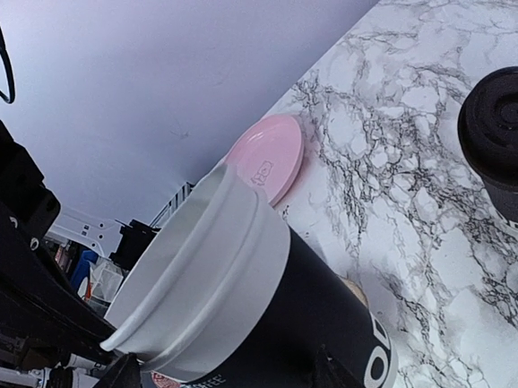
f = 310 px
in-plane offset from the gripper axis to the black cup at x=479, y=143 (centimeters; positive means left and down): -14.8, -6.5
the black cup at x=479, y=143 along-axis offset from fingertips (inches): 3.0
